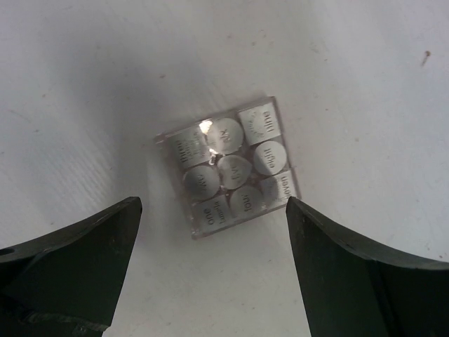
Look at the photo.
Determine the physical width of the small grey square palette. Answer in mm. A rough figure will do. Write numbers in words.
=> Seventy millimetres.
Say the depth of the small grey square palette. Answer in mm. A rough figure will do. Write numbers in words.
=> One hundred fifty-eight millimetres.
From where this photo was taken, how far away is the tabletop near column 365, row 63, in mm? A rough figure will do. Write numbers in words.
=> One hundred sixty-six millimetres.
